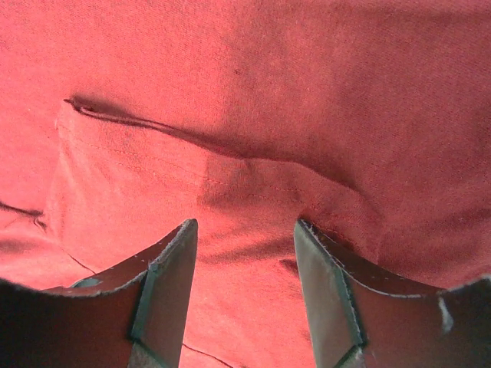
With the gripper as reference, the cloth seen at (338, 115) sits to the right.
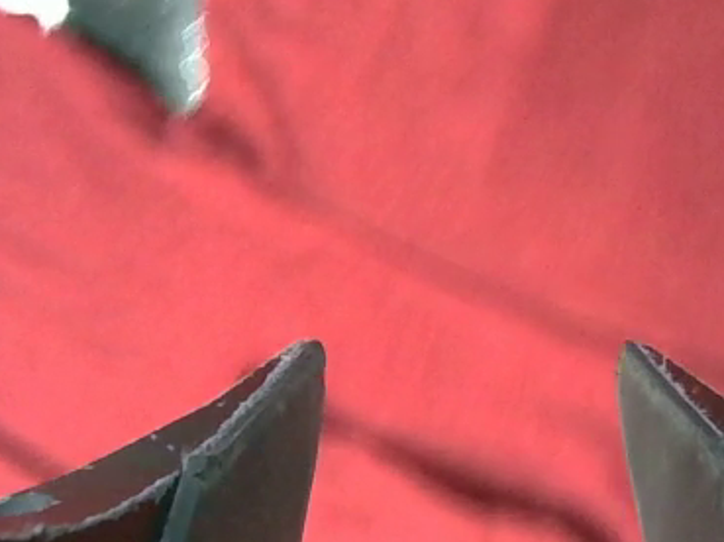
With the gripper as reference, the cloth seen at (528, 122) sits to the right.
